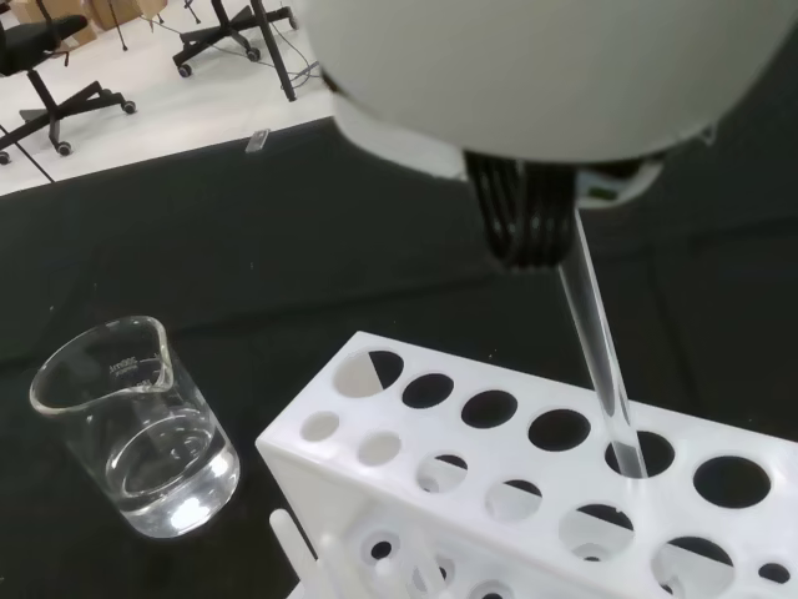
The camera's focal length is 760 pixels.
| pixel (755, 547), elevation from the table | 0.090 metres |
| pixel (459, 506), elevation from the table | 0.088 metres |
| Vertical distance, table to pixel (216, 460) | 0.024 metres |
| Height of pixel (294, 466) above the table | 0.079 metres |
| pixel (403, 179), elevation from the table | 0.000 metres |
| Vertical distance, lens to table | 0.293 metres |
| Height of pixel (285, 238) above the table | 0.000 metres |
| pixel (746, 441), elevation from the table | 0.088 metres |
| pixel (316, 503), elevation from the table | 0.049 metres |
